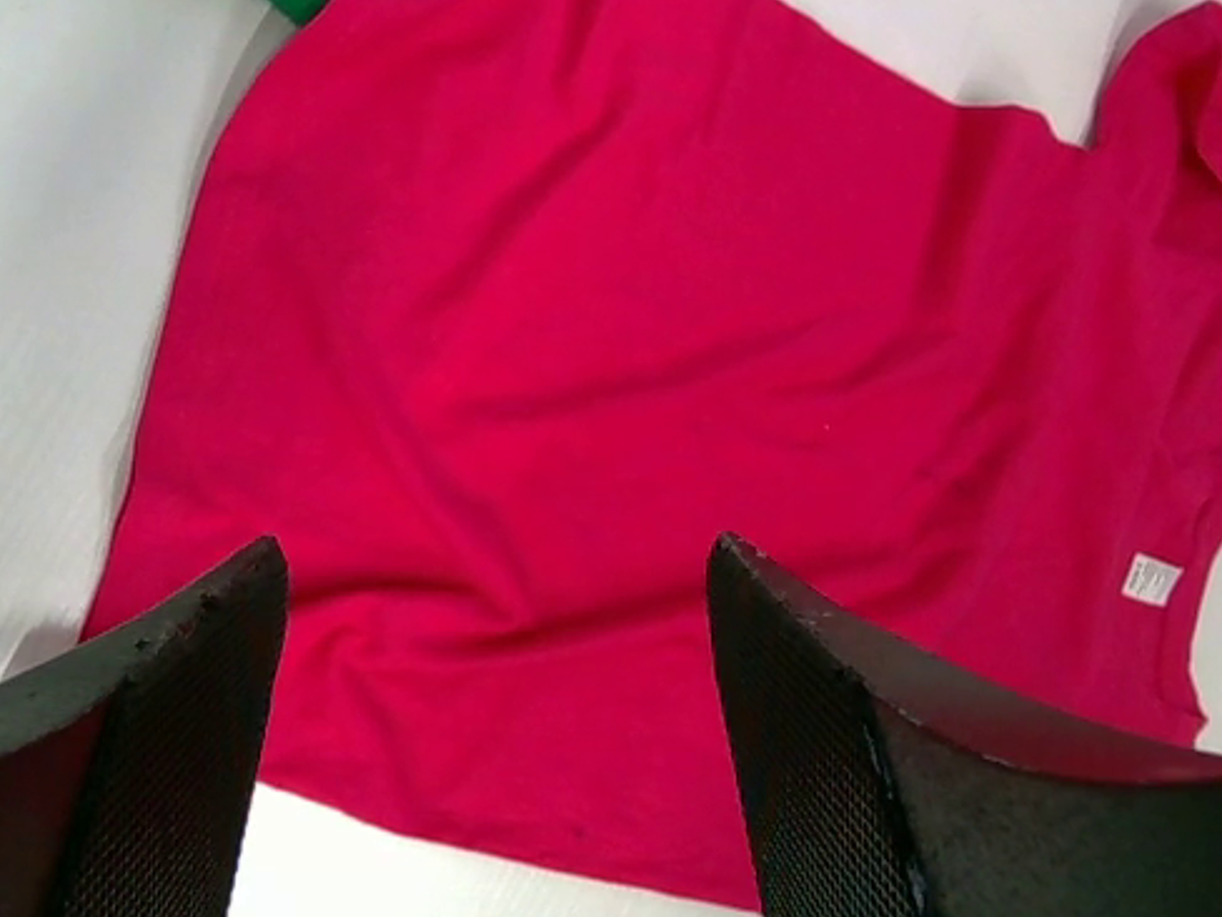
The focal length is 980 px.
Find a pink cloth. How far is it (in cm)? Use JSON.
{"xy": [582, 269], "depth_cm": 41.5}
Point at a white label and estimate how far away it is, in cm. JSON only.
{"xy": [1150, 582], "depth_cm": 54.2}
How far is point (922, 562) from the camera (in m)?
0.488
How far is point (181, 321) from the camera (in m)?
0.365
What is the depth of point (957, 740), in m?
0.073
